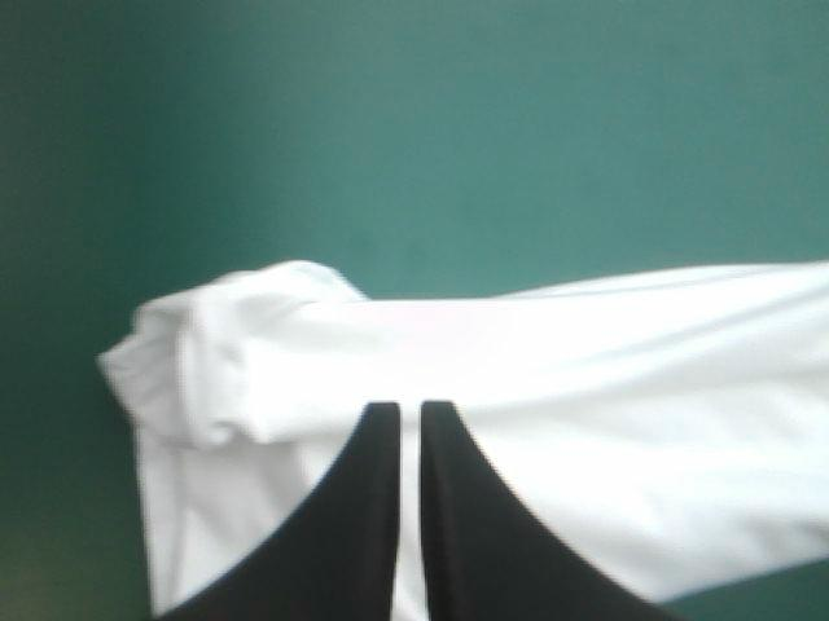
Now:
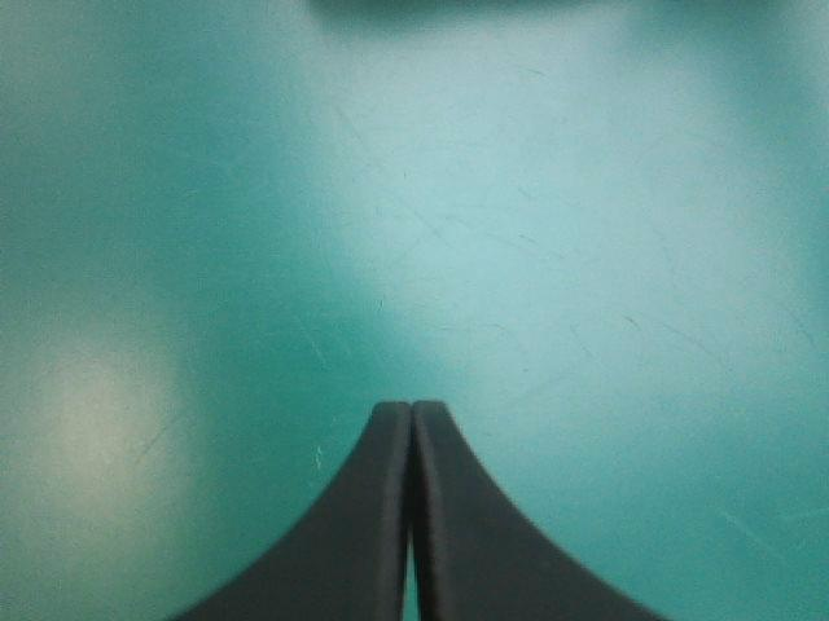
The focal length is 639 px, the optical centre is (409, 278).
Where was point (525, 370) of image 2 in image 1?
out of view
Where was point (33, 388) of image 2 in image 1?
out of view
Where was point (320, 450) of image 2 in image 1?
out of view
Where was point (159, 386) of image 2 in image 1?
out of view
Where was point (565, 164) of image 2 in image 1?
out of view
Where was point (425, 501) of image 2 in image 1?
on the gripper
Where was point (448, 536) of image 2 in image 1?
on the gripper
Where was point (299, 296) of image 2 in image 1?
out of view
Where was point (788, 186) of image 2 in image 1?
out of view
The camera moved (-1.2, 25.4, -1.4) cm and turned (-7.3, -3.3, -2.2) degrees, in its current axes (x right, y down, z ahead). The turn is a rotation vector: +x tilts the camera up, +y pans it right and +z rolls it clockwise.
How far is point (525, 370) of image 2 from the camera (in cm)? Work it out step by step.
Match in image 1: out of view, so can't triangulate
Estimated depth ≈ 28.2 cm
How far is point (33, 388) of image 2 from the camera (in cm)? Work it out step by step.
Match in image 1: out of view, so can't triangulate
Estimated depth ≈ 26.6 cm
